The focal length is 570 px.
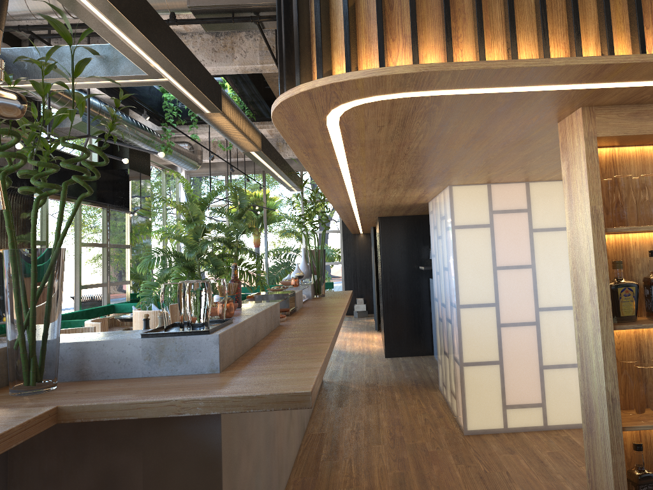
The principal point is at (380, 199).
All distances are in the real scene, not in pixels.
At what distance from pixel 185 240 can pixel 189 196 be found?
975 mm

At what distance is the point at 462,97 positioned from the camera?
202 centimetres

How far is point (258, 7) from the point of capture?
165 inches

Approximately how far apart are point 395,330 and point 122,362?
20.2 ft

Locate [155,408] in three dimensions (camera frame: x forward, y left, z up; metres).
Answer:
(1.84, 0.73, -0.68)

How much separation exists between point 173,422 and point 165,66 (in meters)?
1.44

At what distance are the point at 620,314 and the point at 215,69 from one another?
6.31m

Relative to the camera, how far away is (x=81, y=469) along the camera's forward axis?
2.19 m

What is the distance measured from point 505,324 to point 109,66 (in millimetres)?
3493

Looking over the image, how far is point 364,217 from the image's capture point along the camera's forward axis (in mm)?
8188

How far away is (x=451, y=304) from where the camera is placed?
4.90 m

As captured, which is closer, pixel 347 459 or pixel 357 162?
pixel 357 162

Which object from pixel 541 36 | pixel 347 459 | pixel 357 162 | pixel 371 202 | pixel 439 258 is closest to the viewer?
pixel 541 36

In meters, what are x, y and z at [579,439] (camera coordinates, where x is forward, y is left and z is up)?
(4.33, -1.53, -1.83)

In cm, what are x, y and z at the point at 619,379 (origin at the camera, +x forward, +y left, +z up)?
(235, -100, -75)

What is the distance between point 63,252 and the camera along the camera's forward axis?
212 cm

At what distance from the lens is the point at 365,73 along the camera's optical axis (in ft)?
5.73

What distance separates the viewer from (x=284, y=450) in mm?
3700

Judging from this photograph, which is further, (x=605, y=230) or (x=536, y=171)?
(x=536, y=171)

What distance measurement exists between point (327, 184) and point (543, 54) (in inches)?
105

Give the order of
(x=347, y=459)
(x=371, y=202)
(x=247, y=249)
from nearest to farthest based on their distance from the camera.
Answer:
1. (x=347, y=459)
2. (x=371, y=202)
3. (x=247, y=249)

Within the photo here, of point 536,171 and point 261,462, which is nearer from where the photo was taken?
point 261,462

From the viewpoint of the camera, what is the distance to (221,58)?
7.28m
